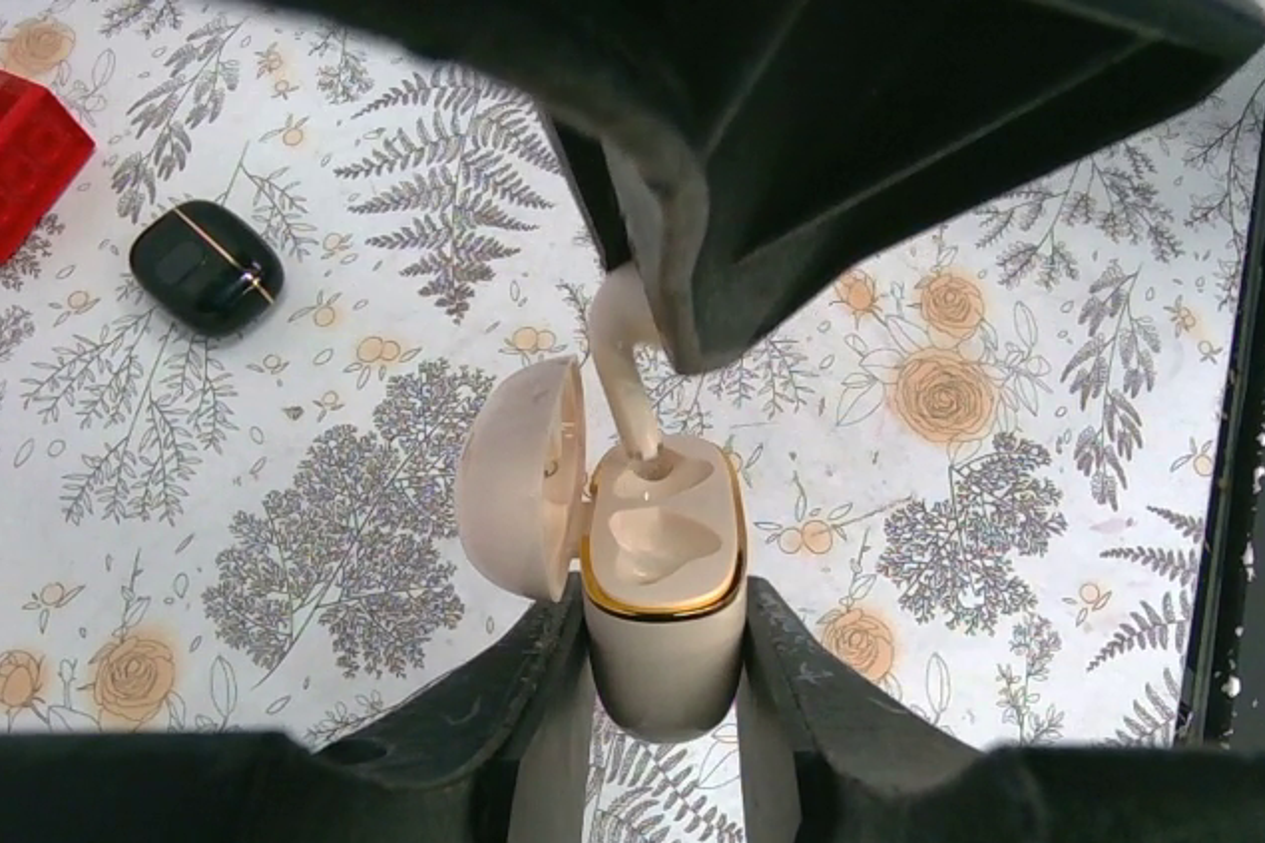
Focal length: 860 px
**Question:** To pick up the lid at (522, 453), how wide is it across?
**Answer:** Approximately 0.016 meters.

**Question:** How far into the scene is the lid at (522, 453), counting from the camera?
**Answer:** Its depth is about 0.111 meters.

